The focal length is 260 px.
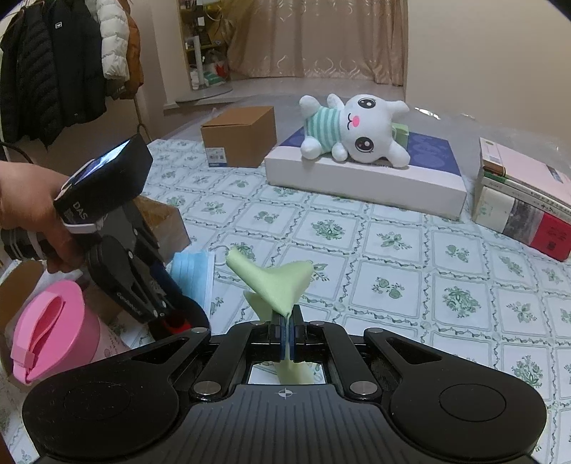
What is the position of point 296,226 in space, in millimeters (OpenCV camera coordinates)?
(18, -31, 402)

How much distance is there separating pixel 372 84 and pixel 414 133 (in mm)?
1239

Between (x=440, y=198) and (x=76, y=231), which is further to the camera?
(x=440, y=198)

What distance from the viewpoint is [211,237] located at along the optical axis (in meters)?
0.401

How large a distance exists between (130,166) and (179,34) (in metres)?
1.924

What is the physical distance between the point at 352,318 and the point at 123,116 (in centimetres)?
172.6

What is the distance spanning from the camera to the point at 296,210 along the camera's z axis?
0.431 m

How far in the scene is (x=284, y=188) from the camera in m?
0.491

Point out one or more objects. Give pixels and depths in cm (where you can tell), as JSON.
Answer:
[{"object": "light green cloth", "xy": [274, 282], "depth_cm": 13.3}, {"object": "plush bunny", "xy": [357, 129], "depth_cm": 38.4}, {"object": "brown carton", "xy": [239, 136], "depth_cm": 52.0}, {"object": "pink lidded cup", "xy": [46, 328]}, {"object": "white box", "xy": [357, 182], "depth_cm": 42.3}]

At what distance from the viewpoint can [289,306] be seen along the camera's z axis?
4.95 inches

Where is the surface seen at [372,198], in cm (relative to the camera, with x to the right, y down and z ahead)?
(14.8, -8.1, 42.7)

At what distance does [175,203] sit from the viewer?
0.484m

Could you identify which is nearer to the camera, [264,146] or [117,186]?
[117,186]

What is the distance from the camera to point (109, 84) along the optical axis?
2.587 feet

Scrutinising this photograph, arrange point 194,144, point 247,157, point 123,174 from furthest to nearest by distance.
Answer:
point 194,144 > point 247,157 > point 123,174

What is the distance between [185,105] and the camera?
4.727ft

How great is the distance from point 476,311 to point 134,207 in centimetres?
42.0

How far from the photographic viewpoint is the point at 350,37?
1.417 metres
